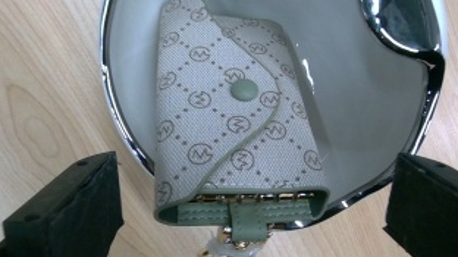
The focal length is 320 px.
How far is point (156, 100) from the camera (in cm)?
12.8
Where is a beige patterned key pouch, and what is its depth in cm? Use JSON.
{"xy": [240, 179], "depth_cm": 11.0}
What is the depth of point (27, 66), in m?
0.173
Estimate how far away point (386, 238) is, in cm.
25.1
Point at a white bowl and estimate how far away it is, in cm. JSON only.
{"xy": [361, 18], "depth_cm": 9.8}
